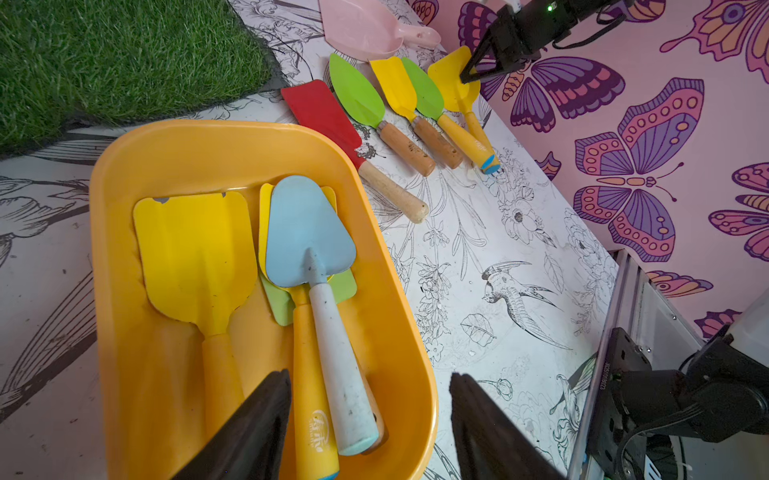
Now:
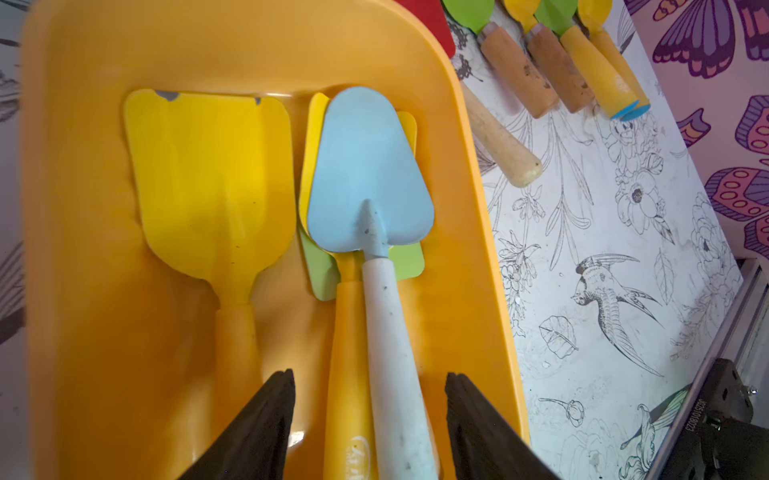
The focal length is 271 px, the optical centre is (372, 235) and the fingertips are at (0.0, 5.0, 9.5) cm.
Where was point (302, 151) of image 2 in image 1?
[257, 222]
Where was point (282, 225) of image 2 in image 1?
[247, 274]
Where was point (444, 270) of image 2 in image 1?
[370, 289]
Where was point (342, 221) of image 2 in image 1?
[291, 265]
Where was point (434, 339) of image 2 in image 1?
[373, 341]
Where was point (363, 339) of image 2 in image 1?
[314, 342]
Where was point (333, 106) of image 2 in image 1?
[276, 190]
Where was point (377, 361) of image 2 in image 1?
[323, 351]
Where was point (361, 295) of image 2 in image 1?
[310, 313]
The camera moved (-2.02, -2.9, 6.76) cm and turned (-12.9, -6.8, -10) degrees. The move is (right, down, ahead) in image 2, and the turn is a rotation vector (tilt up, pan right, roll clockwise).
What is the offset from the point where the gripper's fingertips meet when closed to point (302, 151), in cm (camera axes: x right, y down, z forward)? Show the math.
In image 1: (257, 222)
Lens distortion: small
Corrected for the turn = (257, 222) rotated by (12.9, 6.8, 10) degrees = (298, 144)
Parallax in y = 144 - 151 = -7 px, too small to triangulate
Depth by eye ≈ 15.2 cm
Right of the camera ≈ -3.9 cm
Down from the camera ≈ -4.4 cm
Offset = (right, down, depth) - fingertips = (-3.9, -4.4, 15.2) - (0.0, 5.0, 9.5) = (-3.9, -9.4, 5.7) cm
Between the fingers? no
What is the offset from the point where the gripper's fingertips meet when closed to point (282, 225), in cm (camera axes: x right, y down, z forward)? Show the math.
In image 1: (247, 274)
Lens distortion: small, but non-square pixels can throw off triangulation
Depth by eye ≈ 14.2 cm
Right of the camera = (x - centre x) · depth / focal length = (282 - 372) · 14.2 / 271 = -4.7 cm
Down from the camera = (y - centre y) · depth / focal length = (225 - 235) · 14.2 / 271 = -0.5 cm
Offset = (right, down, depth) - fingertips = (-4.7, -0.5, 14.2) - (0.0, 5.0, 9.5) = (-4.7, -5.5, 4.7) cm
Between the fingers? no
